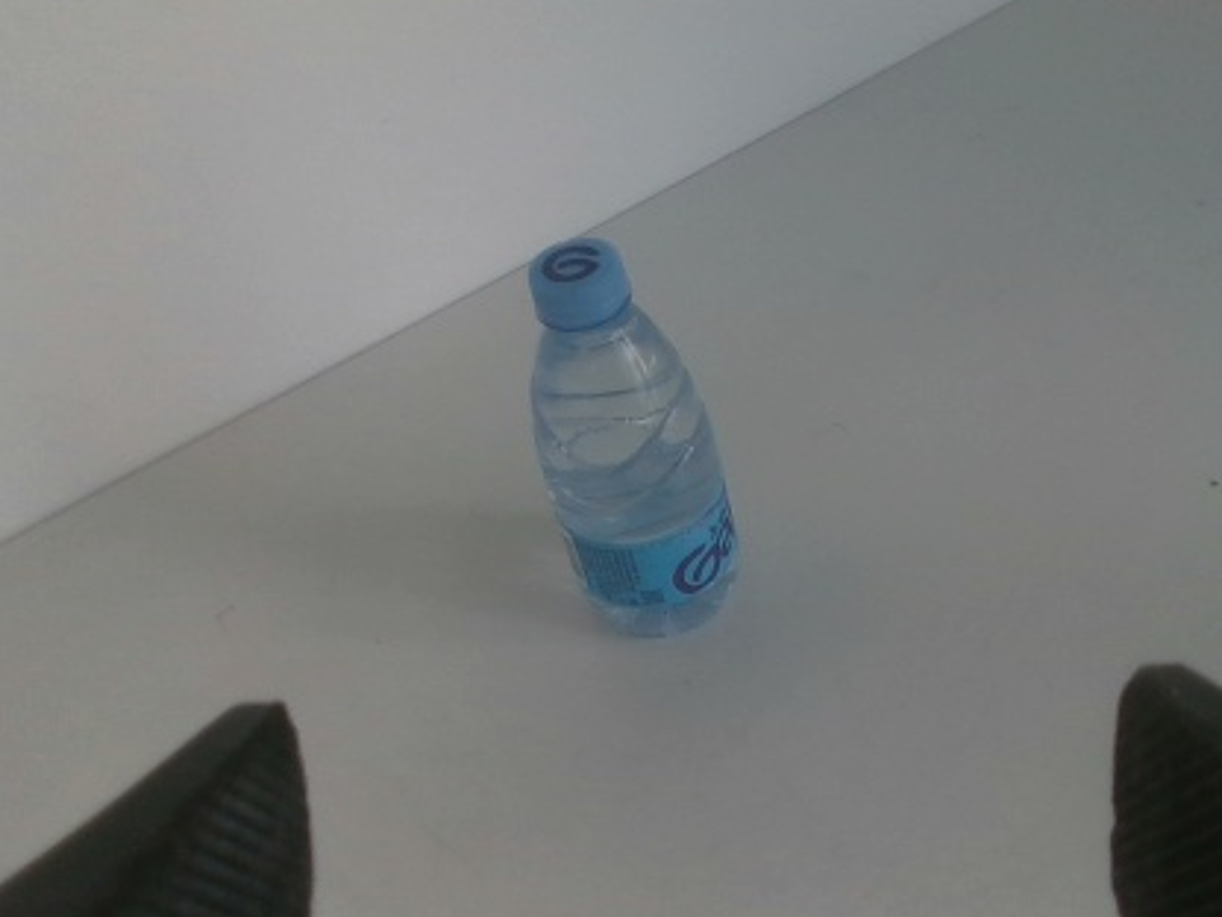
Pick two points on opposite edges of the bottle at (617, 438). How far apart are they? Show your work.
Real size ~ 6.1 cm
Edge pixels: (542, 462), (705, 411)
Apparent size = sqrt((705 - 542)**2 + (462 - 411)**2) = 171 px
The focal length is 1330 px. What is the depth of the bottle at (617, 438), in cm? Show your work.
Distance from the camera = focal length * real size / apparent size = 1330 * 6.1 / 171 = 47.4 cm
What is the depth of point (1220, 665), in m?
0.467
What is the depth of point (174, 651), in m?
0.573
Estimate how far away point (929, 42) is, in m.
0.800
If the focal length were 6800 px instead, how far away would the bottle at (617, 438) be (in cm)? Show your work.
Distance from the camera = focal length * real size / apparent size = 6800 * 6.1 / 171 = 242.6 cm
